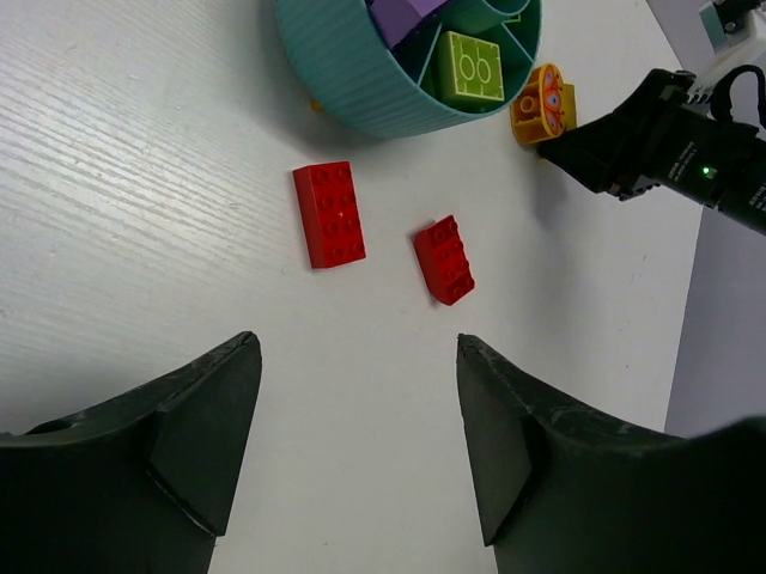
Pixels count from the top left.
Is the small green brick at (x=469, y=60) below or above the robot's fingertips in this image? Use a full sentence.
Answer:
The small green brick at (x=469, y=60) appears above the robot's fingertips in the image.
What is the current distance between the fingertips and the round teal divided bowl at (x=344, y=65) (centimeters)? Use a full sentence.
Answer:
The distance from the fingertips to the round teal divided bowl at (x=344, y=65) is 16.3 cm.
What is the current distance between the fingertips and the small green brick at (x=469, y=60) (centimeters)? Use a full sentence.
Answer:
The distance from the fingertips to the small green brick at (x=469, y=60) is 18.5 cm.
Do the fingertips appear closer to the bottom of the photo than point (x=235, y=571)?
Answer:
No.
